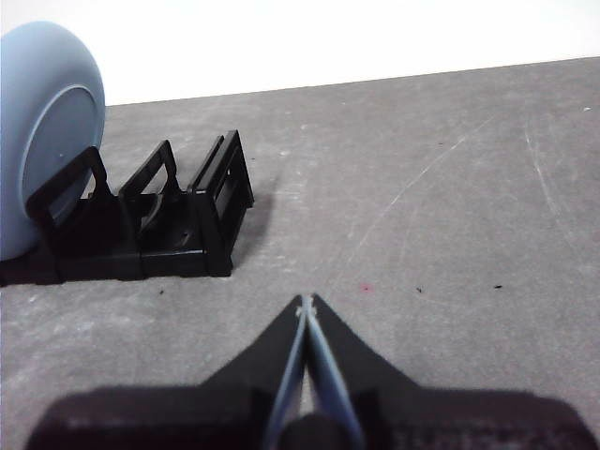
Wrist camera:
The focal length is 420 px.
- i need the depth for the spot at pixel 379,204
(A) 647 millimeters (B) 246 millimeters (C) 399 millimeters (D) 1050 millimeters
- (C)
- Need depth of the spot at pixel 421,303 from the camera.
(A) 104 millimeters (B) 173 millimeters (C) 289 millimeters
- (C)
- Tell me: the spot at pixel 269,183 or the spot at pixel 37,273, which is nearer the camera?
(A) the spot at pixel 37,273 (B) the spot at pixel 269,183
- (A)
